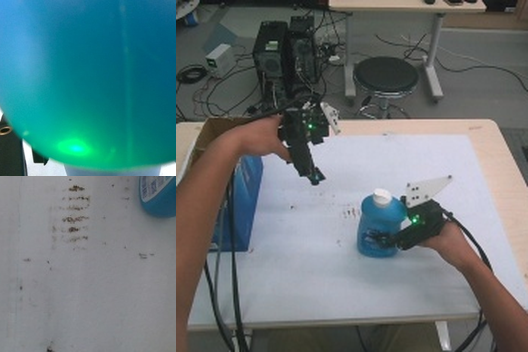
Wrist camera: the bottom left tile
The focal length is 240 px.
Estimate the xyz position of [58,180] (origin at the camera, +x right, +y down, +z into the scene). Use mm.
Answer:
(-33, -92, 270)

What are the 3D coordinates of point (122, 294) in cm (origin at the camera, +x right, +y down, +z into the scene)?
(3.6, 3.3, 27.0)

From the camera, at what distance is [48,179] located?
0.27 metres

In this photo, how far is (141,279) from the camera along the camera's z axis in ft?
0.90

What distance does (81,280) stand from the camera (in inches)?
10.51

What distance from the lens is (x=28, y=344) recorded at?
0.26 m

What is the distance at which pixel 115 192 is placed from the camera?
275mm

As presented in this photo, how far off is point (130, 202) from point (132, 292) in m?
0.10

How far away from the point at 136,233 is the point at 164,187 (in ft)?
0.23

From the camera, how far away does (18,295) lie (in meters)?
0.26

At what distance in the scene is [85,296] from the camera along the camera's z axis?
266 millimetres

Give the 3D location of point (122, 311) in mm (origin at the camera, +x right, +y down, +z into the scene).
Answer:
(36, 52, 270)

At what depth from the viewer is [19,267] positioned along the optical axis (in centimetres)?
26.1

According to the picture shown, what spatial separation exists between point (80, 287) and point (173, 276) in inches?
3.91

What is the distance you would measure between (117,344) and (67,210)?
0.511 feet

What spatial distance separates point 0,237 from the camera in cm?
26.0

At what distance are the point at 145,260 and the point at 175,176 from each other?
0.10 meters

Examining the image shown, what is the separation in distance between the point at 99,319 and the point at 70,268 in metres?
0.06
